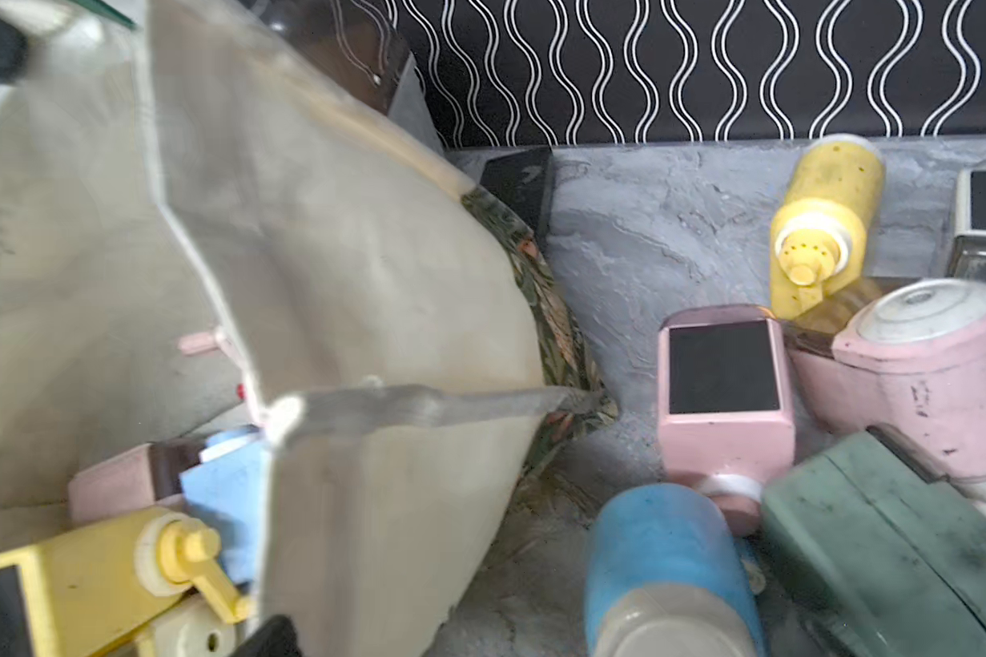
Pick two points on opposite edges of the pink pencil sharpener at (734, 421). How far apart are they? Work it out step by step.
Actual size: about 5.2 cm
Opposite edges: (658, 421), (794, 421)
Size in the image = 794 - 658 = 136 px
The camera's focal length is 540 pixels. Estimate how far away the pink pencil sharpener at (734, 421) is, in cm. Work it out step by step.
Depth = focal length * actual size / size in the image = 540 * 5.2 / 136 = 20.6 cm
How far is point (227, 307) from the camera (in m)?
0.111
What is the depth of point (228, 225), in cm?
12.8
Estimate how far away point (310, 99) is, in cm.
16.6
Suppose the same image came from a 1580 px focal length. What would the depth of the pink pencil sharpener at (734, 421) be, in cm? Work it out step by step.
Depth = focal length * actual size / size in the image = 1580 * 5.2 / 136 = 60.4 cm
